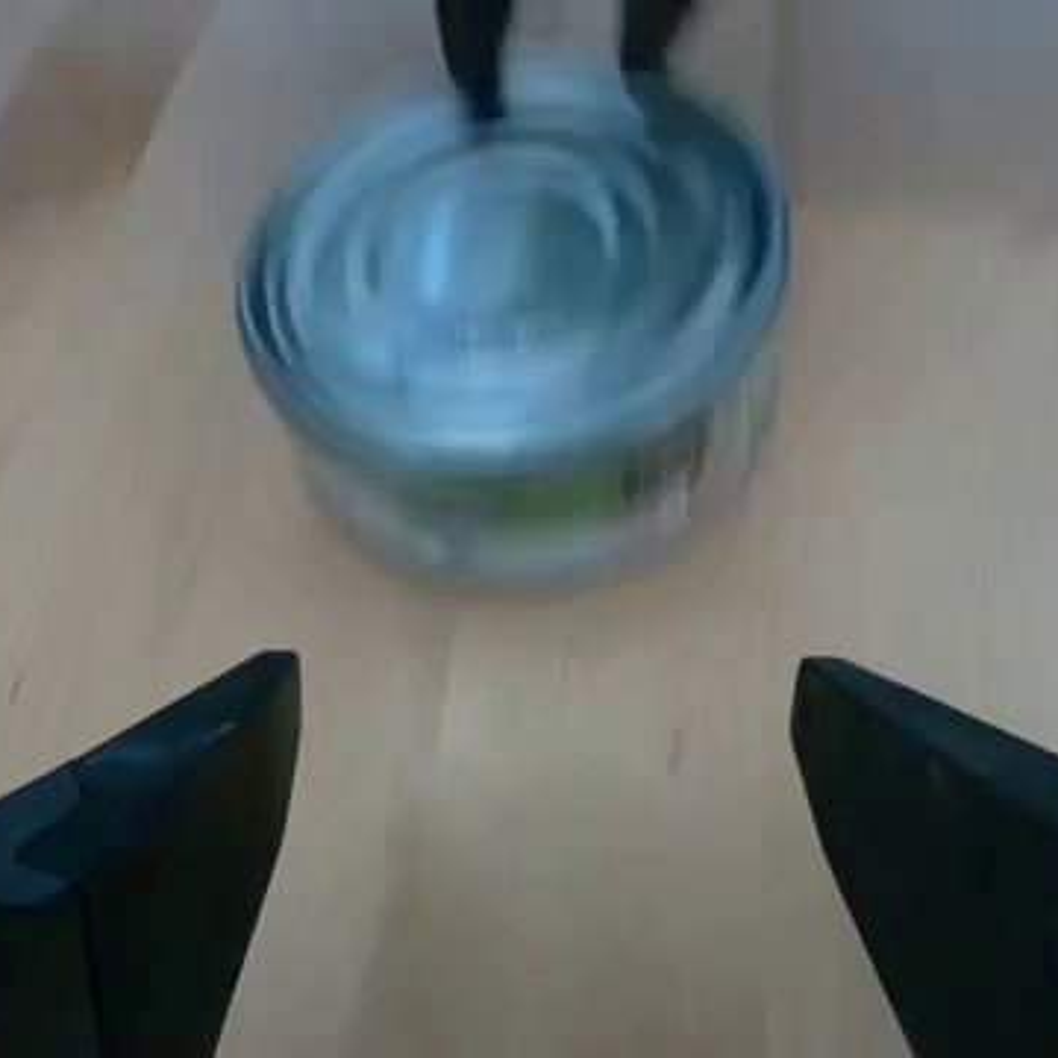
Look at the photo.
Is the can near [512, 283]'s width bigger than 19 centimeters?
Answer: no
